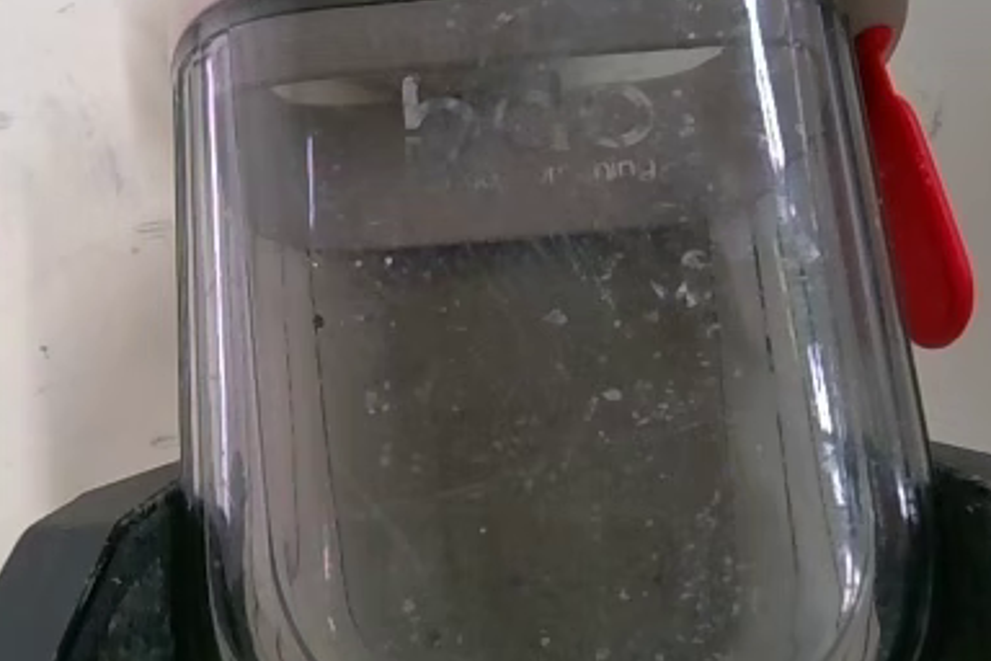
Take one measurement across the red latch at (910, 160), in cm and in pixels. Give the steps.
Real size ≈ 3.2 cm
Opposite edges: (885, 30), (947, 344)
Apparent size = √((947 − 885)² + (344 − 30)²) = 320 px
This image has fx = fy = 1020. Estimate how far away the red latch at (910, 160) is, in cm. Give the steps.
Depth = focal length × real size ÷ apparent size = 1020 × 3.2 ÷ 320 = 10.2 cm
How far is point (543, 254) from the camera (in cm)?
8.7
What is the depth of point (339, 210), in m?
0.089
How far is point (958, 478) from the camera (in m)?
0.085
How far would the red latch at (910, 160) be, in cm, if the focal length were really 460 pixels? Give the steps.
Depth = focal length × real size ÷ apparent size = 460 × 3.2 ÷ 320 = 4.6 cm
